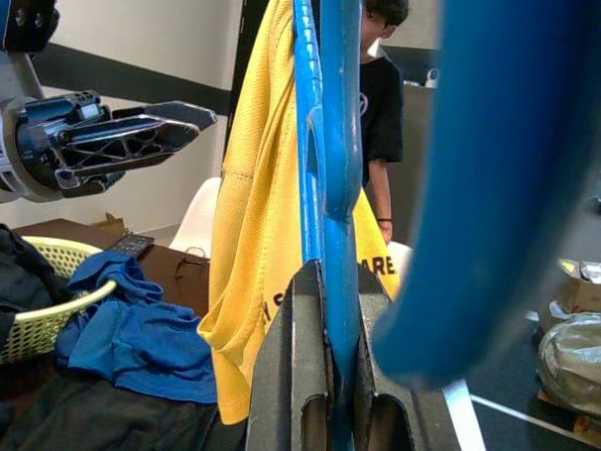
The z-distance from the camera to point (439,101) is 5 centimeters.
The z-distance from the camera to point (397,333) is 6 centimeters.
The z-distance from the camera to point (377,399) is 6 centimeters.
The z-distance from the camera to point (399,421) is 6 centimeters.
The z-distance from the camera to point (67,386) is 47 centimeters.
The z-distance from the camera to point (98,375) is 47 centimeters.
